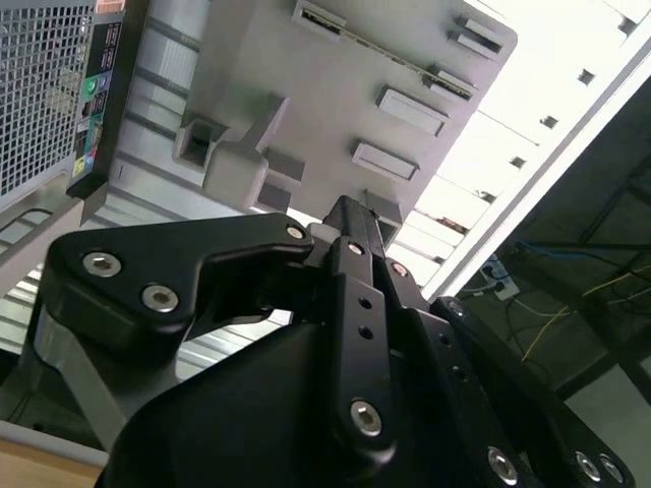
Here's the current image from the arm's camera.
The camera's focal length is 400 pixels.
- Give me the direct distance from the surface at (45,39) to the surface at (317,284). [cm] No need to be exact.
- 22 centimetres or so.
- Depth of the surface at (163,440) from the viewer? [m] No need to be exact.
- 0.06 metres or so.
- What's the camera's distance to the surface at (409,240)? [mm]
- The camera is 401 millimetres from the surface at (409,240).
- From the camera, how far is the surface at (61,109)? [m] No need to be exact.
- Its depth is about 0.26 metres.
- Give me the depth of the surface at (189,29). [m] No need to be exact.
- Looks like 0.31 metres.
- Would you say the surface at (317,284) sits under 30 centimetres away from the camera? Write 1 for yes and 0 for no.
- 1
